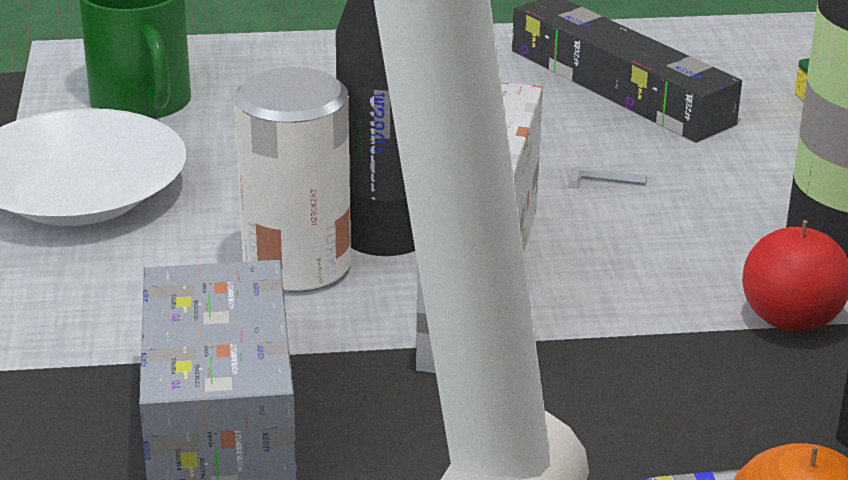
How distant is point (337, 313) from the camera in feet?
3.288

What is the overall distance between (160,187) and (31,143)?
4.94 inches

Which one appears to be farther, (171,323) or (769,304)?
(769,304)

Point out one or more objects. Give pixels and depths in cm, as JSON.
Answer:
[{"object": "box", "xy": [216, 373], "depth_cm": 84.5}, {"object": "can", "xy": [295, 174], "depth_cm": 97.4}]

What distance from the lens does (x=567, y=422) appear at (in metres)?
0.916

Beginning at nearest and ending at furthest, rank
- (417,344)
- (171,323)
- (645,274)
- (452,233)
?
1. (452,233)
2. (171,323)
3. (417,344)
4. (645,274)

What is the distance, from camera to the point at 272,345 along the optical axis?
0.866m

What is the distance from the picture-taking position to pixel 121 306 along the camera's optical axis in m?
1.006

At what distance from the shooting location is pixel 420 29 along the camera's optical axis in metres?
0.574

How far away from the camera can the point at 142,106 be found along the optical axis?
120.2 cm

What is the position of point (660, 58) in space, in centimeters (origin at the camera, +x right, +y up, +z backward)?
(17.0, 13.0, -121.8)

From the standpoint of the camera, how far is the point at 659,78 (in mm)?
1193

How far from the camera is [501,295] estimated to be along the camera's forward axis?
24.62 inches

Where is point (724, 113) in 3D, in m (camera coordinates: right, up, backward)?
(0.211, 0.089, -1.194)

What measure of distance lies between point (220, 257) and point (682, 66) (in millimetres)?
371

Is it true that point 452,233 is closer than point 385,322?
Yes

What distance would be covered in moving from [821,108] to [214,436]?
0.422 meters

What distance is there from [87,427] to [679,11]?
2104 mm
